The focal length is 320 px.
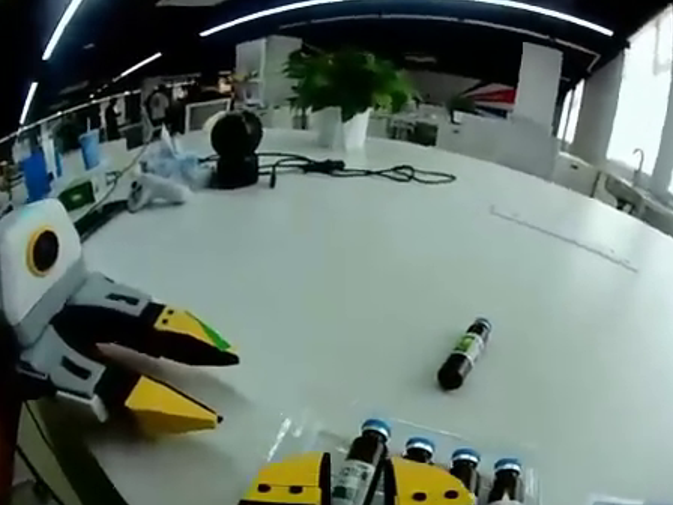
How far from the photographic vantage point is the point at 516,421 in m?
0.15

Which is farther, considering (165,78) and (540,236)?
(165,78)

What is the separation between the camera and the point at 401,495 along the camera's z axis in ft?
0.22

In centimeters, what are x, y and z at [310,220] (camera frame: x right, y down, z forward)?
(-3.5, -4.3, 41.7)

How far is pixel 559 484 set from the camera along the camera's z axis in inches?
4.32

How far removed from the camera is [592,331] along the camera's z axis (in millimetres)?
229

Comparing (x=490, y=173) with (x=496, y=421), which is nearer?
(x=496, y=421)

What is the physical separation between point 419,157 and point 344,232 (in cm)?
60.7

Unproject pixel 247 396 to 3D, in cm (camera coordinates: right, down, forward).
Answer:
(-5.8, 8.7, 17.7)

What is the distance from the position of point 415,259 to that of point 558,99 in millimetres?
5852

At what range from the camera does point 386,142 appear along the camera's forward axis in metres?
1.09

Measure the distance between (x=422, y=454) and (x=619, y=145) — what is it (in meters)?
4.17

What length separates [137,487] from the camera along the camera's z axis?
11.3cm

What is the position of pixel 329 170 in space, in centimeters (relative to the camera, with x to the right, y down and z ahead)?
(-1.6, -16.9, 63.9)

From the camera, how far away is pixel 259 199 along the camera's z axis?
49.3 centimetres

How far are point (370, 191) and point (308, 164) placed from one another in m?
0.18

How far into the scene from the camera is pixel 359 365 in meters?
0.20

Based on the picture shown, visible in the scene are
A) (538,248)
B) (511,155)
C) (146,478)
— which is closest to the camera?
(146,478)

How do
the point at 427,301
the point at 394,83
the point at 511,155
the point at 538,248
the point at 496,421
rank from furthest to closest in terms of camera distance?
the point at 511,155, the point at 394,83, the point at 538,248, the point at 427,301, the point at 496,421

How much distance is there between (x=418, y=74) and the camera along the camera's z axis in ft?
16.36

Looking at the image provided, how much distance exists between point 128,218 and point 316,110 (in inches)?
22.84

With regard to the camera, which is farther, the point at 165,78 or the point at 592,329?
the point at 165,78

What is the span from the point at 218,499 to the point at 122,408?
2.62 inches
